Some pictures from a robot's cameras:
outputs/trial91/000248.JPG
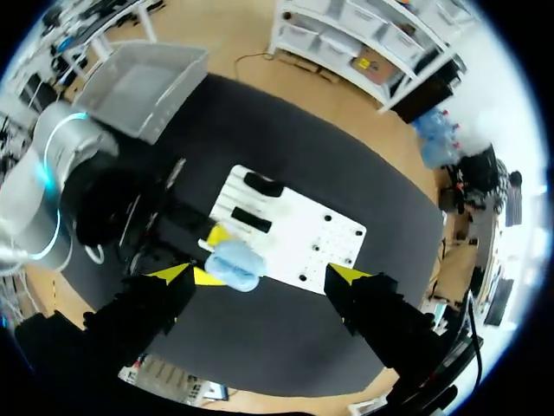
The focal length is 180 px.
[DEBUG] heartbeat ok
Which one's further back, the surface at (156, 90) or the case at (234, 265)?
surface at (156, 90)
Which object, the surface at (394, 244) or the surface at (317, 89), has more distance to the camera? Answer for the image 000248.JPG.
surface at (317, 89)
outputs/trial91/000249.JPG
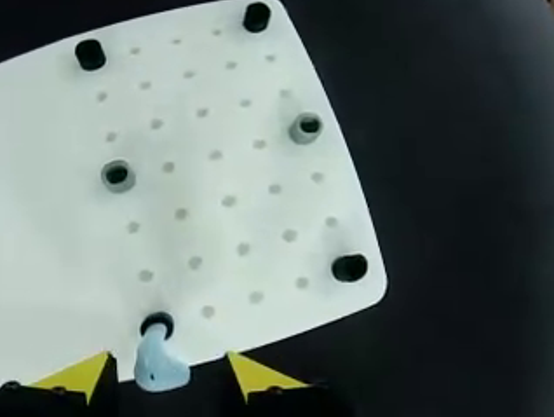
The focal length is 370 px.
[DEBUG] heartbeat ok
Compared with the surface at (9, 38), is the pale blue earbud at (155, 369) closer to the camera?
yes
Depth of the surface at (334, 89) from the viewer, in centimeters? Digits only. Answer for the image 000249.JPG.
17.8
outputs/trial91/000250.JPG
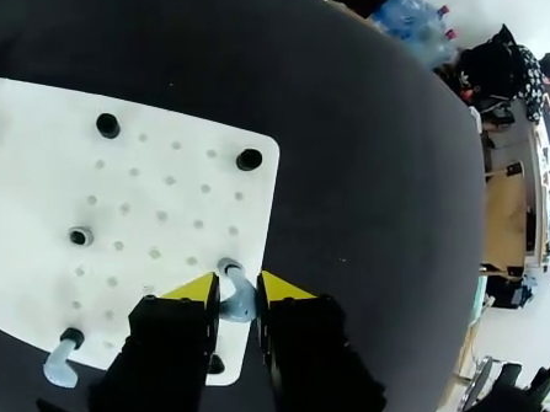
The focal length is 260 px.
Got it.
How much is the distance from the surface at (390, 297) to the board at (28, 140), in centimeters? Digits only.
28.4
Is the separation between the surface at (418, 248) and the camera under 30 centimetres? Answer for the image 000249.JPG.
yes
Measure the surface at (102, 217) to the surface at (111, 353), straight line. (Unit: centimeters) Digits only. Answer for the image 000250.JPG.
7.9
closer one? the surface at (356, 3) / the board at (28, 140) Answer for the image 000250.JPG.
board at (28, 140)
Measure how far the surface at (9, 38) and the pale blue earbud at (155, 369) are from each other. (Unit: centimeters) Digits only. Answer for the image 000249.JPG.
17.9
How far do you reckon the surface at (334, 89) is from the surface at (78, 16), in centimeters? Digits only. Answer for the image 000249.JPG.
13.7
